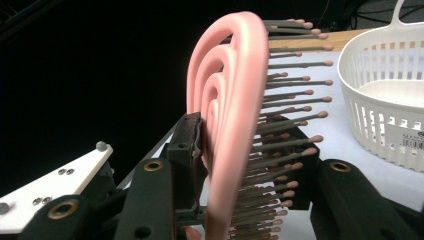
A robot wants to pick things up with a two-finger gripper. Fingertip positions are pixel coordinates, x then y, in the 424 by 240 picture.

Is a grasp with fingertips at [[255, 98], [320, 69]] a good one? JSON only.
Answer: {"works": true}

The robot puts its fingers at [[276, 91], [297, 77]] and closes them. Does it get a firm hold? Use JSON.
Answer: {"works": true}

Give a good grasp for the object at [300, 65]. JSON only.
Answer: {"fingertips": [[265, 102], [320, 69]]}

